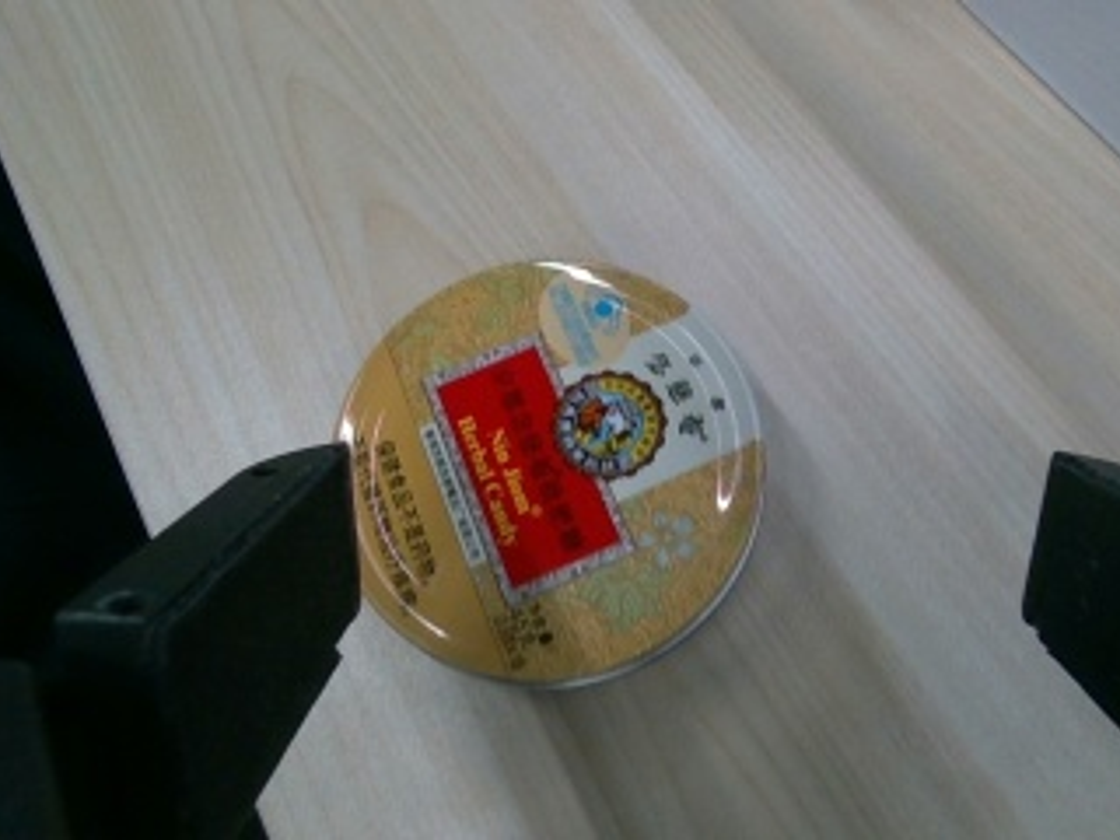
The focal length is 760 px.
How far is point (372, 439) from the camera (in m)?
0.124
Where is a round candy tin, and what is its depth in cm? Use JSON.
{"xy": [551, 428], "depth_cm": 12.3}
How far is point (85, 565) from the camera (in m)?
0.207
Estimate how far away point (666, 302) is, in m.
0.128
